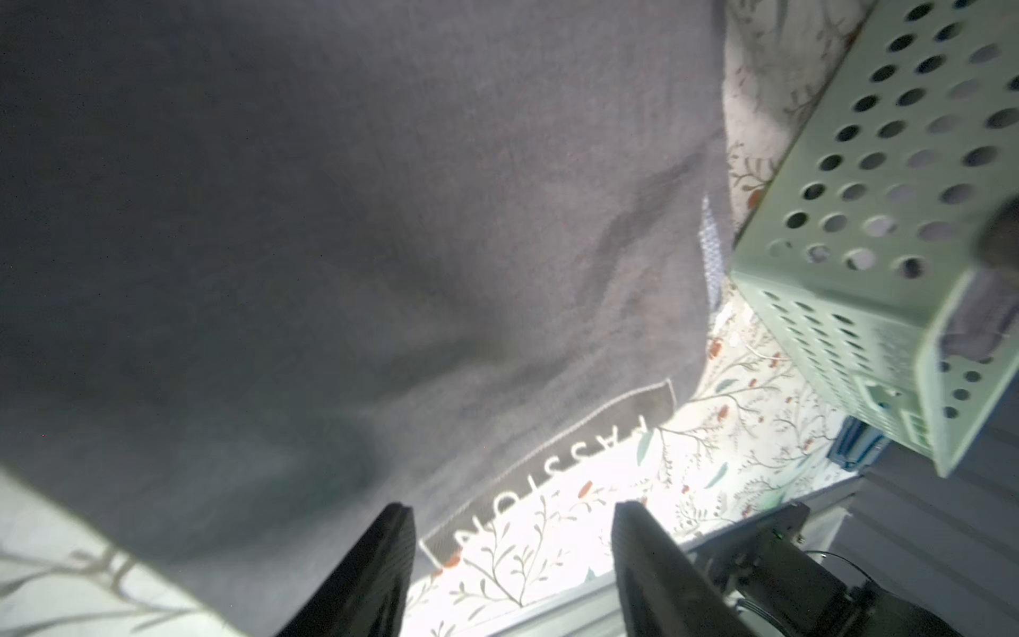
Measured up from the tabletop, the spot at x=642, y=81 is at 1.9 cm.
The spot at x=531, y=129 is 1.8 cm above the tabletop.
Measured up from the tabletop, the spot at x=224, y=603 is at 1.5 cm.
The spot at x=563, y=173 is 1.9 cm above the tabletop.
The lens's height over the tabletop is 11.0 cm.
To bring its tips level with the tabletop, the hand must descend 4.8 cm.
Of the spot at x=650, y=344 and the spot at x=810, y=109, the spot at x=810, y=109 is lower.
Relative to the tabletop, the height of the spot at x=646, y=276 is 2.1 cm.
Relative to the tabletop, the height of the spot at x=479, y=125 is 1.6 cm.
